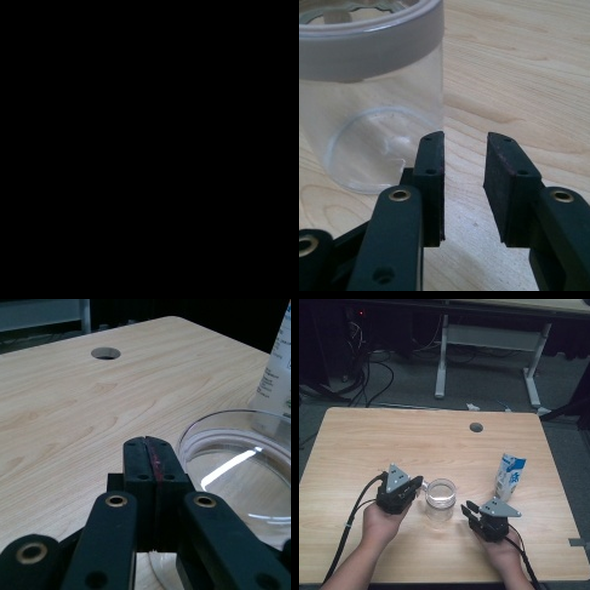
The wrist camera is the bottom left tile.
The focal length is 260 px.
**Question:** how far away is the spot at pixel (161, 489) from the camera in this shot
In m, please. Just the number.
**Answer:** 0.080

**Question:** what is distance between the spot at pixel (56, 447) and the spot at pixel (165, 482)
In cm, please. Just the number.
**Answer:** 21.2

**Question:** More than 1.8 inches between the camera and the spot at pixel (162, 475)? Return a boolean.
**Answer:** True

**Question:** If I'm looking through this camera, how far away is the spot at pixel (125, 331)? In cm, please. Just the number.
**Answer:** 51.4

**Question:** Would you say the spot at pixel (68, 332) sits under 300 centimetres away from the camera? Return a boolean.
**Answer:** True

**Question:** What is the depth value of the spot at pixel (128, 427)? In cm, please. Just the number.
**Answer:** 30.4

